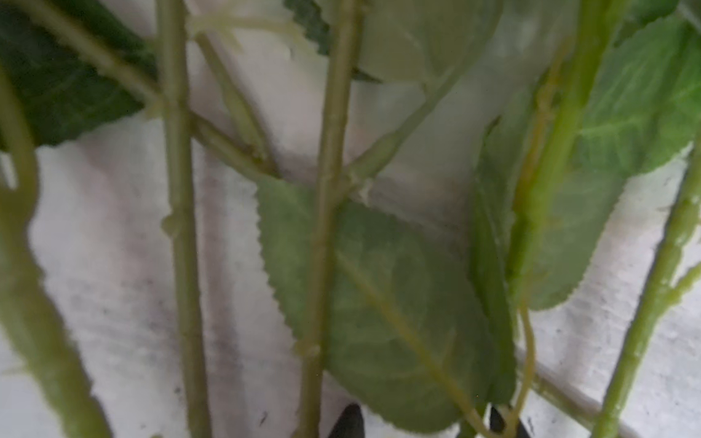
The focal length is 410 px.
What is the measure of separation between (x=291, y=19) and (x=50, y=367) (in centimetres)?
6.6

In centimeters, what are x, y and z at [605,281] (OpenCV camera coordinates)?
(6.5, 1.5, 9.7)

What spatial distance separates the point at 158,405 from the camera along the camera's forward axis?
98mm

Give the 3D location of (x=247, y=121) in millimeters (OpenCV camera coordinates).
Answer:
(-19, -18, 84)

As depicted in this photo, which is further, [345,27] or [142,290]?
[142,290]

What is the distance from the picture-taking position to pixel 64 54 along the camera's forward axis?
7.9cm

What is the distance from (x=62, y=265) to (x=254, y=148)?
0.135ft

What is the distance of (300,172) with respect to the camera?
8.8 cm

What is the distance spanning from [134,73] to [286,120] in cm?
2.5

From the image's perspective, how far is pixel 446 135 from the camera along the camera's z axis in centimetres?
8.7

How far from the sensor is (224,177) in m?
0.088

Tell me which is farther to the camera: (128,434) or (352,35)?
(128,434)

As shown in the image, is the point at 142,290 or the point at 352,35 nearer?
the point at 352,35

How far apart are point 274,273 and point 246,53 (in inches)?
1.56

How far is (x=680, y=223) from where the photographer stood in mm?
76

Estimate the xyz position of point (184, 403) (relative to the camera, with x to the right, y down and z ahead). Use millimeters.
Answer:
(-33, 36, 98)

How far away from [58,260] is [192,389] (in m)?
0.034

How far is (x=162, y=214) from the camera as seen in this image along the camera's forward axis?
8.9cm

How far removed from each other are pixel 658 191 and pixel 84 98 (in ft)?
0.402

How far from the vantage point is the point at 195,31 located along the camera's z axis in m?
0.082

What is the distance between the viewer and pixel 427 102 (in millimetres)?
83
